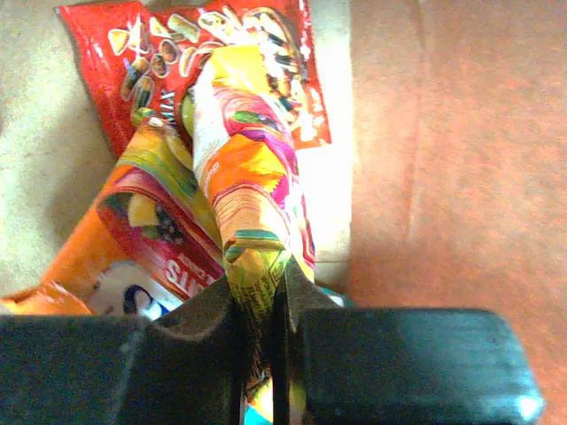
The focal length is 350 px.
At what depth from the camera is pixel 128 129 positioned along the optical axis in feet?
0.585

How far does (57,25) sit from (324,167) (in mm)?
168

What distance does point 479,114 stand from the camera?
0.163 m

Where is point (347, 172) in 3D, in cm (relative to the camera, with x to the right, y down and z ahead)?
(4.5, -3.1, 24.8)

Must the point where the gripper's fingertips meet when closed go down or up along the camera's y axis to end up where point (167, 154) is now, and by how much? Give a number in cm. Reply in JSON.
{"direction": "up", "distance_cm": 4.5}

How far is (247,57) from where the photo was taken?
17.4 cm

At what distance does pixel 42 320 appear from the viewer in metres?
0.033

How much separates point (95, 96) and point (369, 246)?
196mm

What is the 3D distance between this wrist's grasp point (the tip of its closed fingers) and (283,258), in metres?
0.045

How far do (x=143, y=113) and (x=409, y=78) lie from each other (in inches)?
5.58

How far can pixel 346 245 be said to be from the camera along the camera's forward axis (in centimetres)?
27.2

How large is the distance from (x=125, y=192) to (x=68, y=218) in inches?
2.61

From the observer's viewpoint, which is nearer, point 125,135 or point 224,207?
point 224,207

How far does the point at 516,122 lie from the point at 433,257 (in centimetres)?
9.1

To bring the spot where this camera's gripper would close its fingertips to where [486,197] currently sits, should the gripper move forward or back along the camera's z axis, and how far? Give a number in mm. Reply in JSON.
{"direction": "forward", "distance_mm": 22}

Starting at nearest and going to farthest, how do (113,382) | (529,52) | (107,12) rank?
(113,382) < (529,52) < (107,12)

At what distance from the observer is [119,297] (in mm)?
138

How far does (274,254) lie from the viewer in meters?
0.100

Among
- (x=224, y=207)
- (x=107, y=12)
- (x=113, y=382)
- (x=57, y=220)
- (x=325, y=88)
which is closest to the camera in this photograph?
(x=113, y=382)

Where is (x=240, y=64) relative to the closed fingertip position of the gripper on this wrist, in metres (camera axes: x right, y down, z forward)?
(-0.013, -0.091, 0.020)

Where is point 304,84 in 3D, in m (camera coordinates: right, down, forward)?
(0.012, -0.078, 0.207)

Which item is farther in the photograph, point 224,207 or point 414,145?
point 414,145

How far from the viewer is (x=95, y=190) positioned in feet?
0.611

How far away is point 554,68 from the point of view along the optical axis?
12.8cm

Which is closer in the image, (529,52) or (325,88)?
(529,52)

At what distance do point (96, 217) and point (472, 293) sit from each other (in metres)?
0.193

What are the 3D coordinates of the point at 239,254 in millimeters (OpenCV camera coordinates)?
(-13, 11, 98)
